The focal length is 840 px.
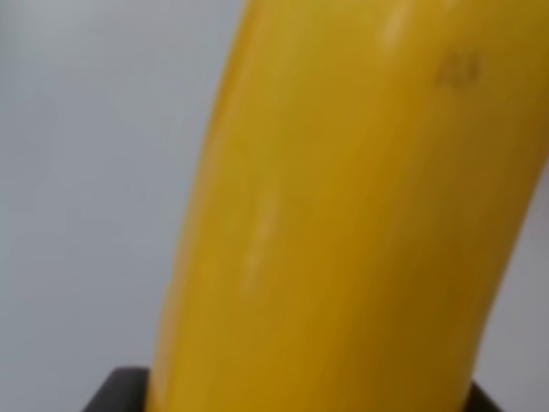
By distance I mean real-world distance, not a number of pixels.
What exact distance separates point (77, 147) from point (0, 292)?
60 mm

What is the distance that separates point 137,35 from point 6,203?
76 millimetres

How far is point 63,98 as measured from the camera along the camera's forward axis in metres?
0.290

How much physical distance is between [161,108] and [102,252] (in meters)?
0.056

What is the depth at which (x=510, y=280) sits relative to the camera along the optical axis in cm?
30.2

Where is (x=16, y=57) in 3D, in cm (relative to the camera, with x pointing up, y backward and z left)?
(5.1, -28.7, 8.9)

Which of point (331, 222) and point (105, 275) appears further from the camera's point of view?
point (105, 275)

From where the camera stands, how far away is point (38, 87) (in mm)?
289

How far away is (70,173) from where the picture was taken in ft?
0.968

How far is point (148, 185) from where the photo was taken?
0.969 ft

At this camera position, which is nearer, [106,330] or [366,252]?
[366,252]

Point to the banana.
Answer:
(401,158)

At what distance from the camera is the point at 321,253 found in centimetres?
7.5

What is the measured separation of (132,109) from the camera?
291mm

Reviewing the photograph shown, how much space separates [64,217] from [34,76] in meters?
0.050

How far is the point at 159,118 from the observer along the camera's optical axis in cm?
29.1

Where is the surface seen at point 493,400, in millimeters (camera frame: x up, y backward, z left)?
(-70, -311, -79)
